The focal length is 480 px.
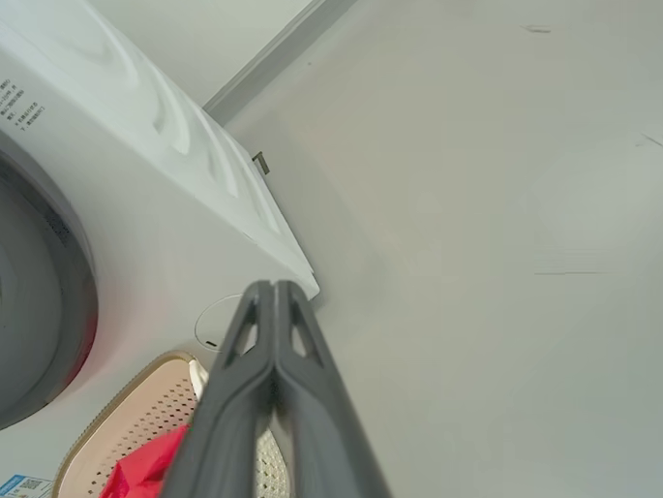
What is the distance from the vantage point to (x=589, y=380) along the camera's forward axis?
0.455 metres

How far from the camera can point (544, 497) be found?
428 mm

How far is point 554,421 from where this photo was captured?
0.454m

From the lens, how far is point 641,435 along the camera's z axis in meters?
0.417

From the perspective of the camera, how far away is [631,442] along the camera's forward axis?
1.371 ft

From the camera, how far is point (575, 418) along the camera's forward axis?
1.466 ft
